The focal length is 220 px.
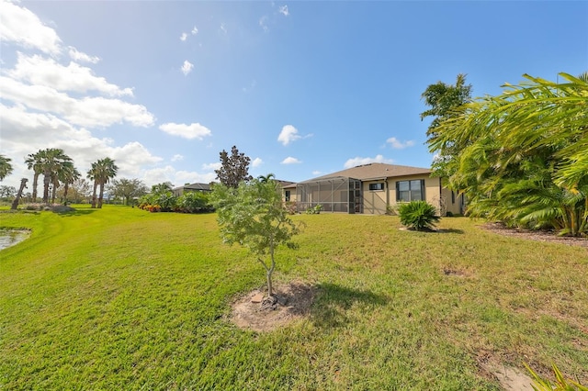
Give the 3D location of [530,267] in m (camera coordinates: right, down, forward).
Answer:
(5.15, 1.57, 4.89)

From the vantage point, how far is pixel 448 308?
11.9 ft

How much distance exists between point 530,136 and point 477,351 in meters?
2.56

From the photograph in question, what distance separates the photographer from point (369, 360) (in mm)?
2668

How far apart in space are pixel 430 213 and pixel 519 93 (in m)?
7.95

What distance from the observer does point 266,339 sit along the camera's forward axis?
3.10 m

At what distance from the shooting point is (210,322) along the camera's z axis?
352 cm

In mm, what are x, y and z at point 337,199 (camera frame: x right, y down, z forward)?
(3949, 374, 20328)

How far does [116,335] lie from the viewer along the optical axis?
3299mm

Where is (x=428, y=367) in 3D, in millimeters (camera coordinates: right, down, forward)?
(1514, 1938, 2527)

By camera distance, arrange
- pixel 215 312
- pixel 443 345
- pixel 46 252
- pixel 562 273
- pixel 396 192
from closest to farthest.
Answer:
pixel 443 345 → pixel 215 312 → pixel 562 273 → pixel 46 252 → pixel 396 192

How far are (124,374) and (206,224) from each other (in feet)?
38.2

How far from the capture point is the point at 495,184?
316 inches

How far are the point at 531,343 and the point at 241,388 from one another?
3549 mm

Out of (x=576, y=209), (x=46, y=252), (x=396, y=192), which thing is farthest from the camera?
(x=396, y=192)

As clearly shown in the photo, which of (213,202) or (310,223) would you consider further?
(310,223)

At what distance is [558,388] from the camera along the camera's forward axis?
3.12 ft

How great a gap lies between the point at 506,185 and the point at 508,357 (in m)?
6.90

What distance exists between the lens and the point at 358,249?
675cm

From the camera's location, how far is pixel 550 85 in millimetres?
1420

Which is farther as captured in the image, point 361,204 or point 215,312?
point 361,204

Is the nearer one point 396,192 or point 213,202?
point 213,202

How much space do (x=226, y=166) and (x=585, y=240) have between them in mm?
34281
